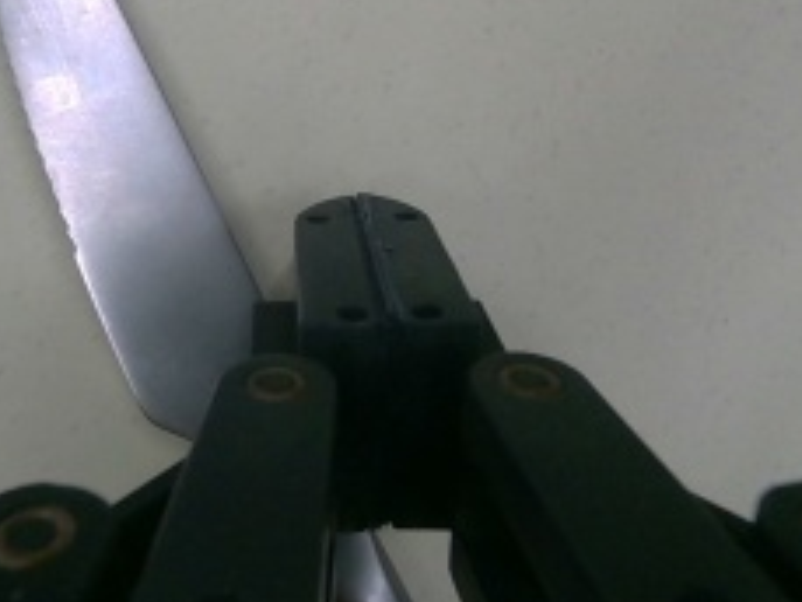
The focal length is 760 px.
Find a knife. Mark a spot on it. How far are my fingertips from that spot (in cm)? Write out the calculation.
Where the fingertips would meet: pixel (359, 257), depth ~ 11.4 cm
Knife: pixel (96, 162), depth ~ 11.4 cm
Forward = object depth - fingertip depth = 11.4 - 11.4 = 0.0 cm
Right of the fingertips ~ -3.9 cm
Down from the fingertips ~ -1.4 cm
Distance = sqrt(forward**2 + right**2 + down**2) = sqrt(0.0**2 + (-3.9)**2 + (-1.4)**2) = 4.1 cm
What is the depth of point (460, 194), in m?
0.12
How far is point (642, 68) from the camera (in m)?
0.13
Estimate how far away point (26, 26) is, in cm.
11.3
